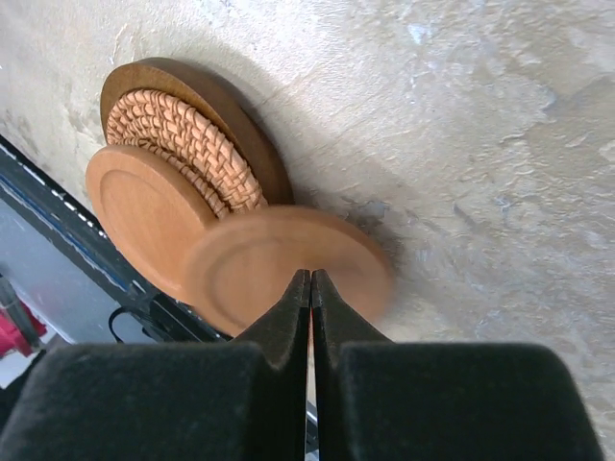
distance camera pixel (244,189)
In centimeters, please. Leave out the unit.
15.1

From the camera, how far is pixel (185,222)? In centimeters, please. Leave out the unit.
16.2

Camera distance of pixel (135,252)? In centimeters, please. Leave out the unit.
20.6

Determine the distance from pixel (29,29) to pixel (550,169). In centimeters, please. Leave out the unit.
28.5

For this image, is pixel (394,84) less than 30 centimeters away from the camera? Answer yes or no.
Yes

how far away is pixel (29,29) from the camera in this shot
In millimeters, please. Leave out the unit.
223

